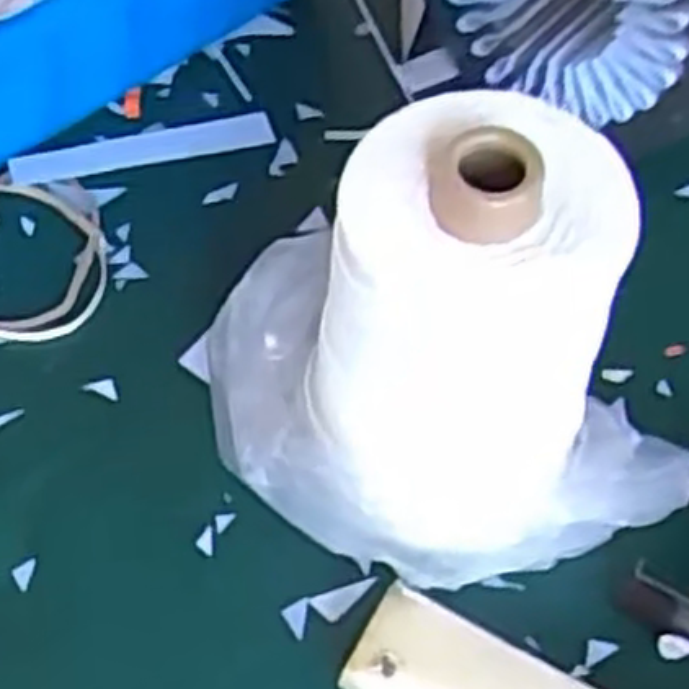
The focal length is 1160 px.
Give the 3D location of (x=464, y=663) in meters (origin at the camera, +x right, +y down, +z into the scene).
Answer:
(0.041, 0.111, 0.404)

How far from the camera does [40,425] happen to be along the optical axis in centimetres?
47.6

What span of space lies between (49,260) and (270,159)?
0.390 ft

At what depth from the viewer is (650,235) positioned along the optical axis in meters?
0.55

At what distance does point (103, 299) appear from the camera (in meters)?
0.51

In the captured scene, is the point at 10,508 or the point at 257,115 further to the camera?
the point at 257,115

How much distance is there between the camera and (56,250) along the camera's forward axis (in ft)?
1.72

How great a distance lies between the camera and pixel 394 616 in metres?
0.41

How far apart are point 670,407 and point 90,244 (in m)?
0.26

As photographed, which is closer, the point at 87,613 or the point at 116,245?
the point at 87,613

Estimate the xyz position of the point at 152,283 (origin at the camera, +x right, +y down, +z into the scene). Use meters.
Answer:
(-0.087, -0.028, 0.522)

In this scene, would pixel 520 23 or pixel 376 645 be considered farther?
pixel 520 23

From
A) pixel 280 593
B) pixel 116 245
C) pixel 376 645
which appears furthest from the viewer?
pixel 116 245

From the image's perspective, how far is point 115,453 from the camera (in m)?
0.47

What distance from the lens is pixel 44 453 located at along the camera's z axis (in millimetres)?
469

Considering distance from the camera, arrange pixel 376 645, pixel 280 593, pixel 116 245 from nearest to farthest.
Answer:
pixel 376 645 < pixel 280 593 < pixel 116 245

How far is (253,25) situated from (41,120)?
133 millimetres

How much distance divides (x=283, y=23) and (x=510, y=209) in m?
0.33

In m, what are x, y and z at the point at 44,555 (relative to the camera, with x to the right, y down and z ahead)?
(-0.119, 0.084, 0.445)

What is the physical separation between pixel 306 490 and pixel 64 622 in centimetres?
11.5

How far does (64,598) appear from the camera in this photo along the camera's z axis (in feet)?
1.44

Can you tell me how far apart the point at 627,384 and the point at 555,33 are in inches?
6.28

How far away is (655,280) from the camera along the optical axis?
53.8 centimetres
